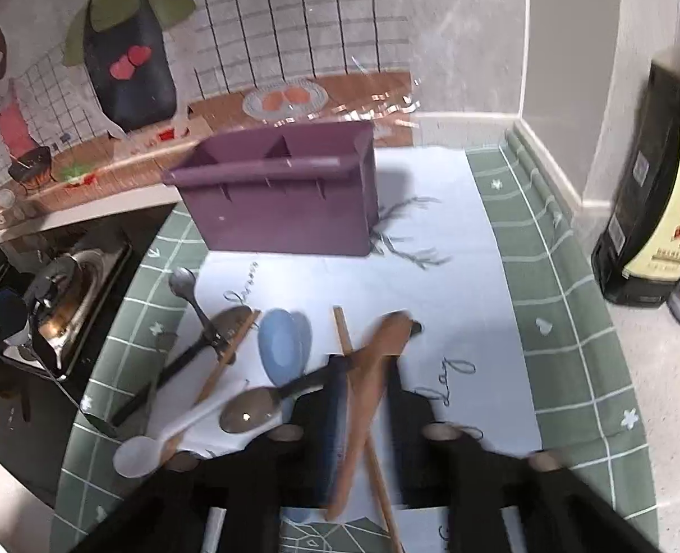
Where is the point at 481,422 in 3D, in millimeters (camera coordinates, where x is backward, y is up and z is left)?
(-202, -98, -93)

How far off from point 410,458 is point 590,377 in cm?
21.2

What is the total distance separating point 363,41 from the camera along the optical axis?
0.34 meters

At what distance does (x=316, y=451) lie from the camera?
0.08 meters

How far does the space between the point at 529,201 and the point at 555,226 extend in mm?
59

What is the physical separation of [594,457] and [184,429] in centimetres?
29.7

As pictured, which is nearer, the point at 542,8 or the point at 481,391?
the point at 481,391

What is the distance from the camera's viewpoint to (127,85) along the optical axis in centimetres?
39.1

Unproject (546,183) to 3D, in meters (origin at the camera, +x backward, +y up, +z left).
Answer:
(-0.300, 0.097, -0.211)

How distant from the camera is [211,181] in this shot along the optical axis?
0.919 ft

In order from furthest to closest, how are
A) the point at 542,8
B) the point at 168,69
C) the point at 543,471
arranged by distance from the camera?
the point at 168,69 > the point at 542,8 > the point at 543,471

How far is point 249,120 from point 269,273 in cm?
24.8

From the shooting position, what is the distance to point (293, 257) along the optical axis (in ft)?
1.10

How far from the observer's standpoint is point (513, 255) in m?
0.29

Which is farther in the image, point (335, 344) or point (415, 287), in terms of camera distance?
point (415, 287)

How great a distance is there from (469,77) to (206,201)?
34.2 centimetres

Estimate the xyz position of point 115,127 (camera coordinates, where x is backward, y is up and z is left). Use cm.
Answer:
(-44.4, 24.4, 37.6)

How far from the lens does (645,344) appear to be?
0.674 feet

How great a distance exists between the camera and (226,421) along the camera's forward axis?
0.23 meters

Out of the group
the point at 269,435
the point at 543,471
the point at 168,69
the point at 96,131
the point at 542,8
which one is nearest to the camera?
the point at 543,471

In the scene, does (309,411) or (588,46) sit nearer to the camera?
(309,411)

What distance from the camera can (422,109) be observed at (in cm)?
40.1

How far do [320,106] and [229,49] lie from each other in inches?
5.81
